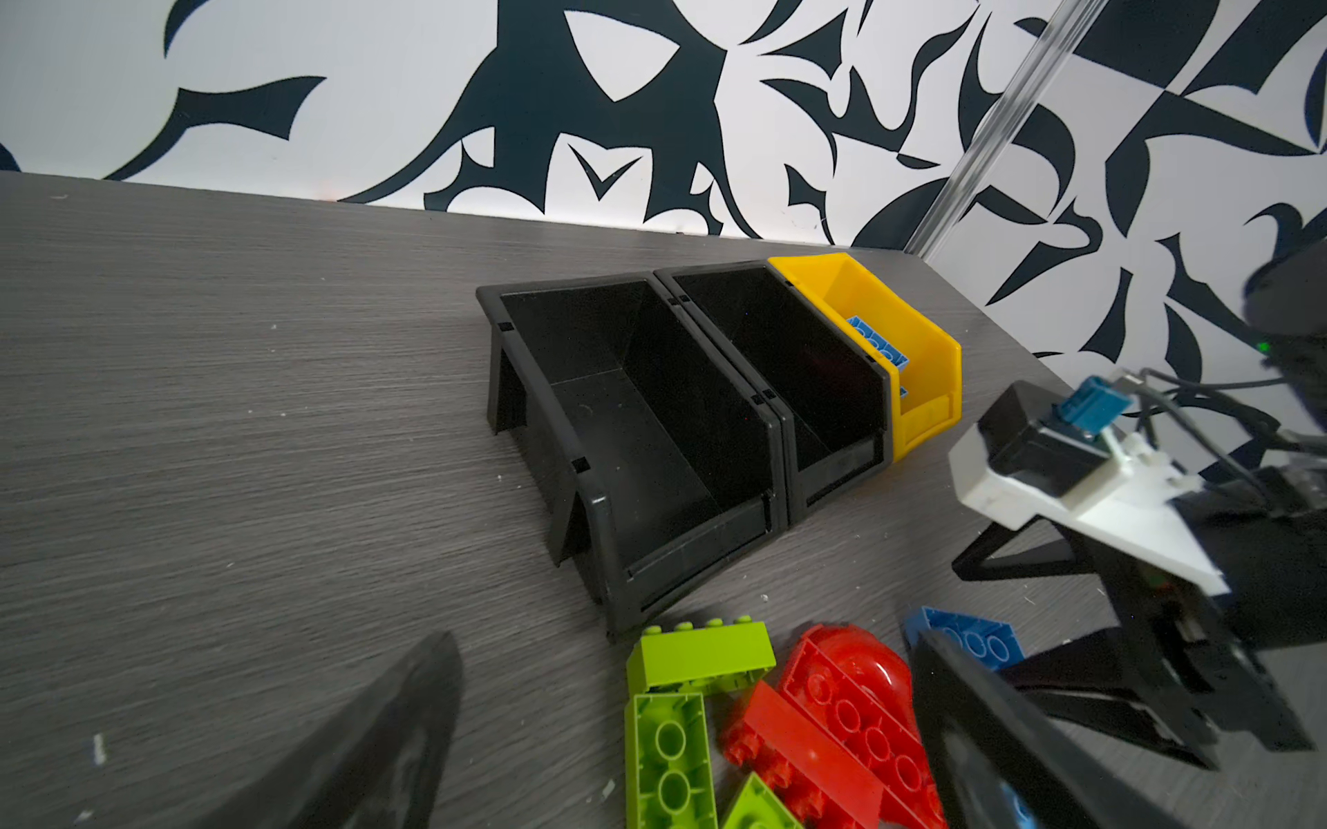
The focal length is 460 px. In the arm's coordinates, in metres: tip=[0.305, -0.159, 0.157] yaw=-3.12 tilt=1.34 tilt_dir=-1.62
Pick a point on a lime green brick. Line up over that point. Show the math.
Lime green brick: pixel (757, 801)
Where the gripper would land: (571, 816)
Offset right in the picture: about 0.072 m
Offset up in the picture: about 0.003 m
Picture right, in the arm's axes = (cos(yaw), sin(yaw)) = (cos(-3.12), sin(-3.12)) = (-1.000, -0.022)
Picture up, in the arm's axes = (-sin(yaw), cos(yaw)) = (0.022, -1.000)
Move = offset right * picture right + offset up * picture up = 0.072 * (-1.000, -0.022) + 0.003 * (0.022, -1.000) = (-0.072, -0.005) m
New position = tip + move = (0.305, -0.159) + (-0.072, -0.005) = (0.233, -0.164) m
Length of the move = sqrt((-0.072)^2 + (-0.005)^2) = 0.072 m
Lined up before the move (within 0.02 m)? 0.072 >= 0.02, so no
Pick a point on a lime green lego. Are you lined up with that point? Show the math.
Lime green lego: pixel (670, 784)
Where the gripper would land: (571, 816)
Offset right in the picture: about 0.035 m
Offset up in the picture: about 0.007 m
Picture right, in the arm's axes = (cos(yaw), sin(yaw)) = (cos(-3.12), sin(-3.12)) = (-1.000, -0.022)
Picture up, in the arm's axes = (-sin(yaw), cos(yaw)) = (0.022, -1.000)
Move = offset right * picture right + offset up * picture up = 0.035 * (-1.000, -0.022) + 0.007 * (0.022, -1.000) = (-0.035, -0.008) m
New position = tip + move = (0.305, -0.159) + (-0.035, -0.008) = (0.270, -0.167) m
Length of the move = sqrt((-0.035)^2 + (-0.008)^2) = 0.036 m
Lined up (within 0.02 m)? 0.036 >= 0.02, so no
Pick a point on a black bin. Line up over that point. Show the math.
Black bin: pixel (643, 427)
Where the gripper would land: (571, 816)
Offset right in the picture: about 0.016 m
Offset up in the picture: about 0.201 m
Picture right, in the arm's axes = (cos(yaw), sin(yaw)) = (cos(-3.12), sin(-3.12)) = (-1.000, -0.022)
Picture up, in the arm's axes = (-sin(yaw), cos(yaw)) = (0.022, -1.000)
Move = offset right * picture right + offset up * picture up = 0.016 * (-1.000, -0.022) + 0.201 * (0.022, -1.000) = (-0.012, -0.201) m
New position = tip + move = (0.305, -0.159) + (-0.012, -0.201) = (0.293, -0.360) m
Length of the move = sqrt((-0.012)^2 + (-0.201)^2) = 0.201 m
Lined up before the move (within 0.02 m)? 0.201 >= 0.02, so no
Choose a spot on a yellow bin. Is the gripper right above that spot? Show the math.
Yellow bin: pixel (831, 280)
Where the gripper would land: (571, 816)
Offset right in the picture: about 0.188 m
Offset up in the picture: about 0.389 m
Picture right, in the arm's axes = (cos(yaw), sin(yaw)) = (cos(-3.12), sin(-3.12)) = (-1.000, -0.022)
Picture up, in the arm's axes = (-sin(yaw), cos(yaw)) = (0.022, -1.000)
Move = offset right * picture right + offset up * picture up = 0.188 * (-1.000, -0.022) + 0.389 * (0.022, -1.000) = (-0.179, -0.393) m
New position = tip + move = (0.305, -0.159) + (-0.179, -0.393) = (0.126, -0.552) m
Length of the move = sqrt((-0.179)^2 + (-0.393)^2) = 0.432 m
Lined up (within 0.02 m)? 0.432 >= 0.02, so no
